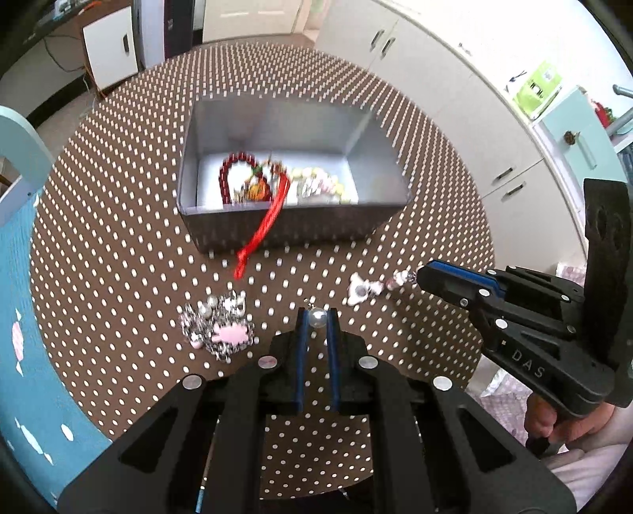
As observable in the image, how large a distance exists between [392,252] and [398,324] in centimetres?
7.0

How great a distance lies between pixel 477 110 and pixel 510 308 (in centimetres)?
87.1

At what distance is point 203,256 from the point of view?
0.177 m

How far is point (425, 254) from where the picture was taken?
24.1cm

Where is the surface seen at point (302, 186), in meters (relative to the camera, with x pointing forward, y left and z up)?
(0.217, 0.016, 0.066)

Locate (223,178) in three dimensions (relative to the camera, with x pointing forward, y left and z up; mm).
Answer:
(199, 87, 71)

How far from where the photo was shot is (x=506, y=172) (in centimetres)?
64.6

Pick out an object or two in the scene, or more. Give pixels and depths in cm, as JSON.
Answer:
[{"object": "tin", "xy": [285, 233], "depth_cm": 18.1}, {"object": "pearl charm", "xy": [317, 317], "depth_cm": 12.2}]

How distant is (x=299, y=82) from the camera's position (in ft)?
0.872

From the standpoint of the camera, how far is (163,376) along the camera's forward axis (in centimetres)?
14.1

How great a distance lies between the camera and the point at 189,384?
0.068m

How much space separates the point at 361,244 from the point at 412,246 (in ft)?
0.201

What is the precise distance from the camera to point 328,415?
16.9cm

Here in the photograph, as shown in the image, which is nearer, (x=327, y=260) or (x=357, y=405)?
(x=357, y=405)

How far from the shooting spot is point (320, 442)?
0.525ft

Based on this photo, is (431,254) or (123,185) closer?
(123,185)

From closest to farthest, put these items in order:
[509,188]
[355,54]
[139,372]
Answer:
[139,372] < [509,188] < [355,54]

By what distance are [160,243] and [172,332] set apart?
0.072 metres
